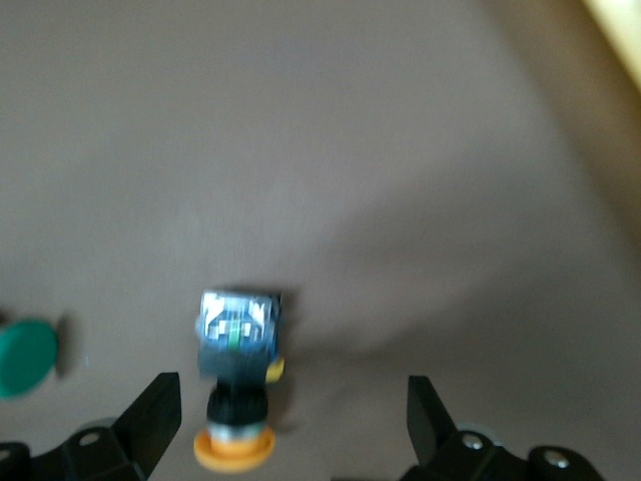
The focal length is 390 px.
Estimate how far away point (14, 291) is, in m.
0.220
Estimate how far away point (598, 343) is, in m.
0.188
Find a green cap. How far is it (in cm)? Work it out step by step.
Pixel: (27, 343)
Edges: (29, 320), (29, 390)
Apparent size = 390 − 320 = 70 px
Physical size ≈ 3.6 cm
Distance = focal length × physical size / apparent size = 390 × 3.6 / 70 = 20.1 cm
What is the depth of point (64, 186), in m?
0.215
